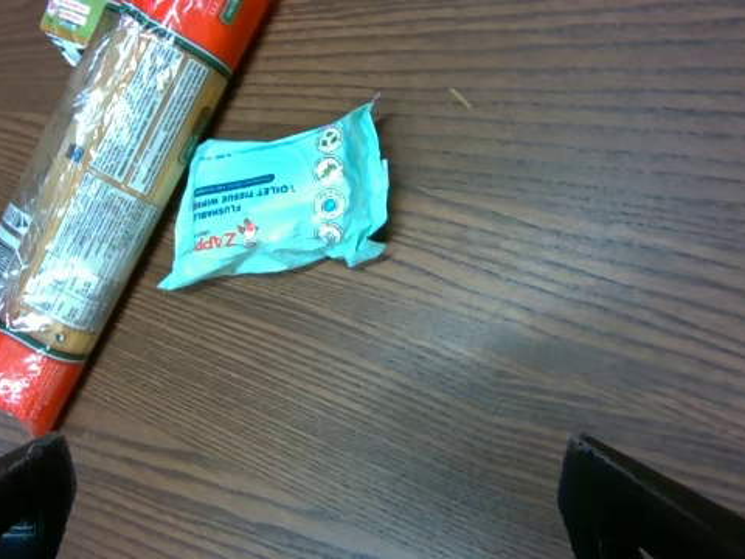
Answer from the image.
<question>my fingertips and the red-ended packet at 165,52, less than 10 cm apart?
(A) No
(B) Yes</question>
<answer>A</answer>
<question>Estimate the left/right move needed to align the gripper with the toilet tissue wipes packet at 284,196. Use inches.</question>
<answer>left 0.6 in</answer>
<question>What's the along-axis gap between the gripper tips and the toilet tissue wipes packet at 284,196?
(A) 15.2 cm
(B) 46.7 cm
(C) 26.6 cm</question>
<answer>A</answer>
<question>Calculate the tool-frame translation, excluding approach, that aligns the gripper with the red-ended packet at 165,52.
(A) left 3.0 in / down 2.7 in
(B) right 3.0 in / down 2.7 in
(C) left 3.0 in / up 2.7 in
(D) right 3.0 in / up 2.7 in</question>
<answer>C</answer>
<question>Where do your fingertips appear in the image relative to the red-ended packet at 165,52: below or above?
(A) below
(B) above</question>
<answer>A</answer>
